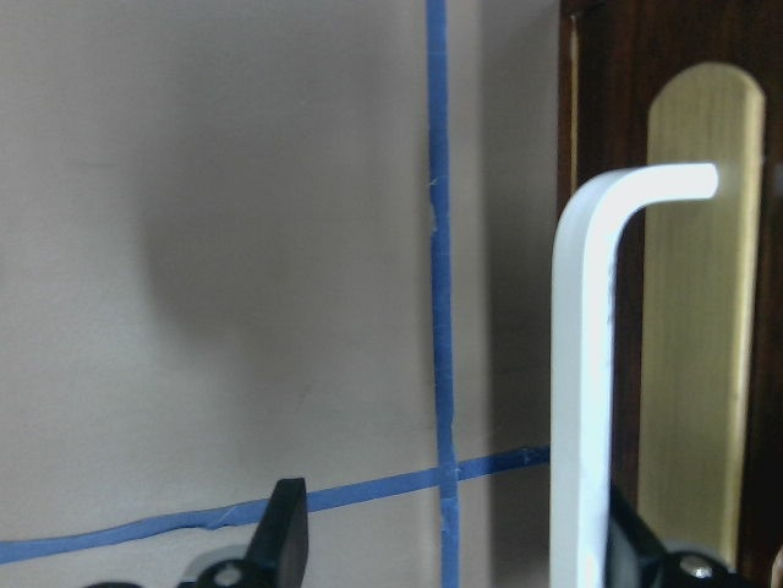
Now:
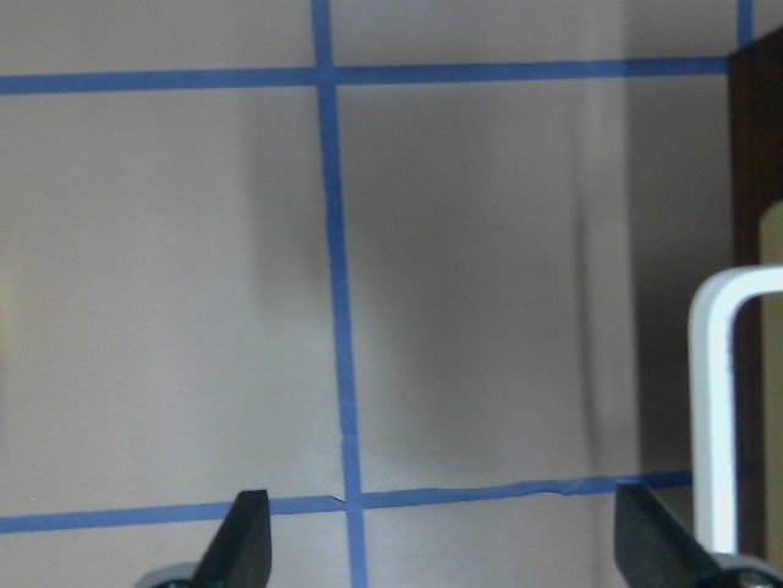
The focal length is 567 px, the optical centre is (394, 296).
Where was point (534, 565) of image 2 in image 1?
out of view
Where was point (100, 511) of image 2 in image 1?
out of view
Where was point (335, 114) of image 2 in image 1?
out of view
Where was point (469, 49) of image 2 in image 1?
out of view
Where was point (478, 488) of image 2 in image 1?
[87, 533]
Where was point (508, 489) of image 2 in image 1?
[132, 530]
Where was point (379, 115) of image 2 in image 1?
out of view
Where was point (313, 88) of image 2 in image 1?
out of view
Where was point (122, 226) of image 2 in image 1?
out of view
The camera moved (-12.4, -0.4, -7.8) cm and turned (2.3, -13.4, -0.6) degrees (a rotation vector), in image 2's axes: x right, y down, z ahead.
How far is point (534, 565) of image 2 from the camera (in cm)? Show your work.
Same point in image 1: out of view, so can't triangulate
Depth by eye: about 34.8 cm
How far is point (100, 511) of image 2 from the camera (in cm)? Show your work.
Same point in image 1: out of view, so can't triangulate
Depth by eye: about 32.6 cm
